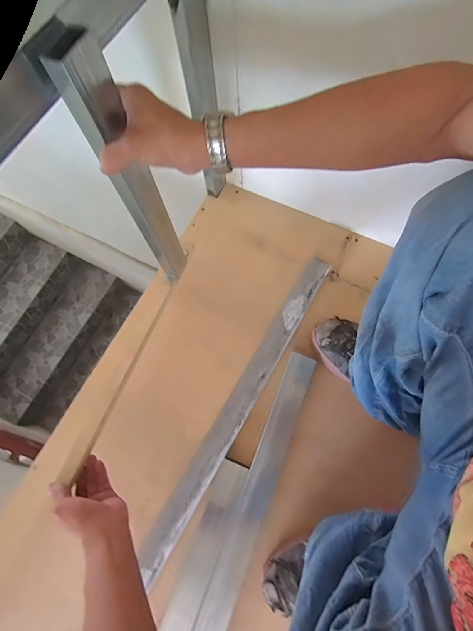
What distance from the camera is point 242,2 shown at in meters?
0.394

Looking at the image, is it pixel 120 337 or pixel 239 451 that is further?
pixel 120 337

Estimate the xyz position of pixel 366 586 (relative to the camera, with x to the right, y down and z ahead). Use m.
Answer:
(0.137, 0.284, 0.316)

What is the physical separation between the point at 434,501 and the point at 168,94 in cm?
78.1

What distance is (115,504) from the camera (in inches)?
17.67

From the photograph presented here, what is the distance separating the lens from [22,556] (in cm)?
81.5

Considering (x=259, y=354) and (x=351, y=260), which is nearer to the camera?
(x=259, y=354)

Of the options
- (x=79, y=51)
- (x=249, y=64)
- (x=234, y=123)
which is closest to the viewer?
(x=79, y=51)

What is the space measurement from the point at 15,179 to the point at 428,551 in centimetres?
228.5

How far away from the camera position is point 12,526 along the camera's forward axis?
86.3 centimetres

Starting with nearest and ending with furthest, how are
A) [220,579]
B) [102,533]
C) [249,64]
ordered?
[102,533], [249,64], [220,579]

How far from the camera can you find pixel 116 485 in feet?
1.788

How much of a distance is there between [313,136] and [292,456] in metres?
0.540

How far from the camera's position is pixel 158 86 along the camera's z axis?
585 millimetres

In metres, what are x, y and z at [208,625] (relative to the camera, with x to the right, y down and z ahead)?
(-0.047, 0.522, 0.508)

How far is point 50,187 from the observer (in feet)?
5.776

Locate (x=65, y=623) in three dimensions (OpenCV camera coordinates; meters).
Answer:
(-0.350, 0.629, 0.615)

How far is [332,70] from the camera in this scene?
41.6 centimetres

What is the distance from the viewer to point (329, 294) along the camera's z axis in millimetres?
667

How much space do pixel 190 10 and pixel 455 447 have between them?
0.635 meters

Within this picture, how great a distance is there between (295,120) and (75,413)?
2.028 ft

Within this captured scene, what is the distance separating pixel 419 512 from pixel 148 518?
443 mm

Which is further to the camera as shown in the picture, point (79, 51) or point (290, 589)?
point (290, 589)
